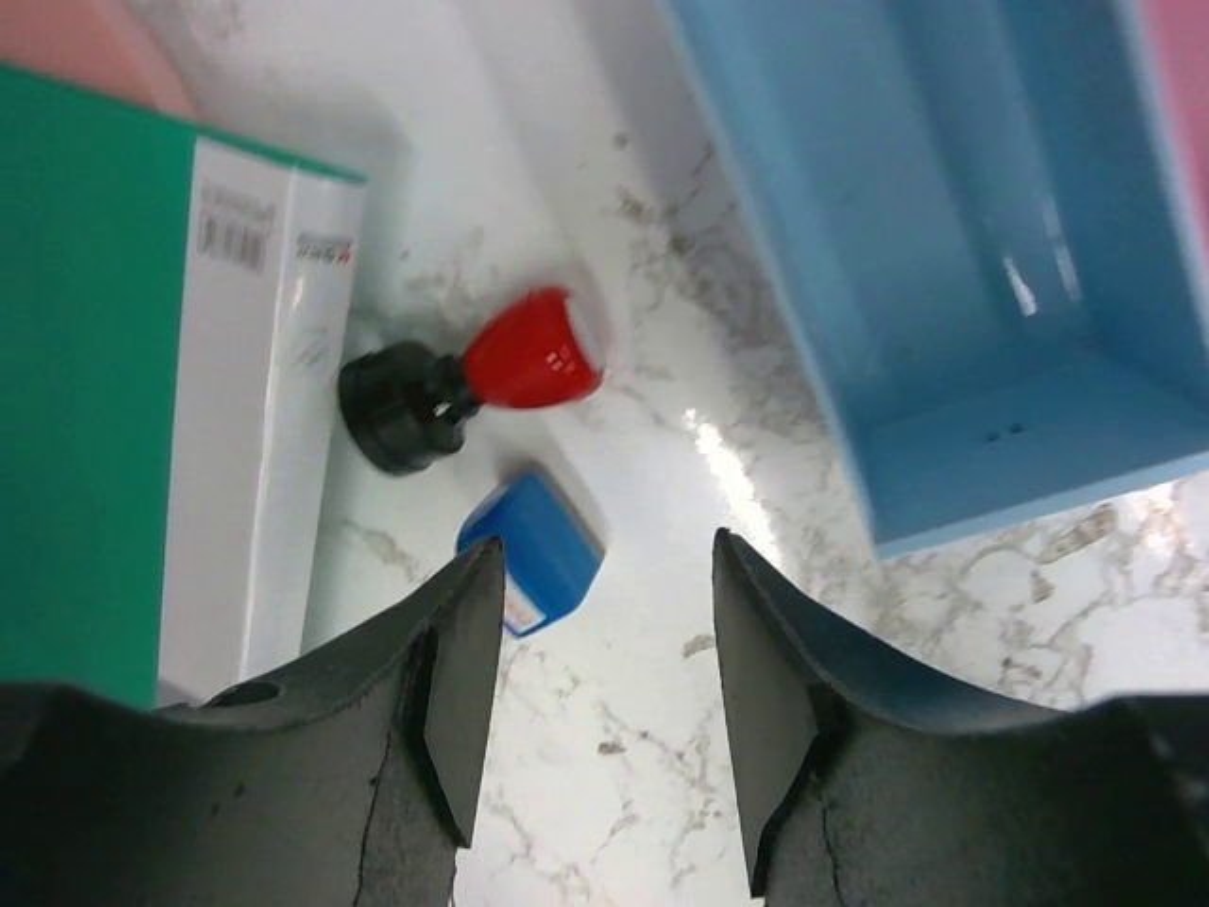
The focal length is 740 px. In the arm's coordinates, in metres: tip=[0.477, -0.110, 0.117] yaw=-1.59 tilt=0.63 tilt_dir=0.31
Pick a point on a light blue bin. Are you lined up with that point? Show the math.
Light blue bin: pixel (958, 171)
Where the gripper would land if lowered vertically: (681, 426)
Gap right in the picture: about 0.076 m
Gap up in the picture: about 0.077 m
Picture right, in the arm's axes = (cos(yaw), sin(yaw)) = (cos(-1.59), sin(-1.59)) = (-0.019, -1.000)
Picture up, in the arm's axes = (-sin(yaw), cos(yaw)) = (1.000, -0.019)
Move = gap right * picture right + gap up * picture up = 0.076 * (-0.019, -1.000) + 0.077 * (1.000, -0.019) = (0.076, -0.077) m
Target = tip + move = (0.477, -0.110) + (0.076, -0.077) = (0.553, -0.187) m
Distance to move = sqrt(0.076^2 + (-0.077)^2) = 0.108 m
Lined up (within 0.02 m)? 0.108 >= 0.02, so no
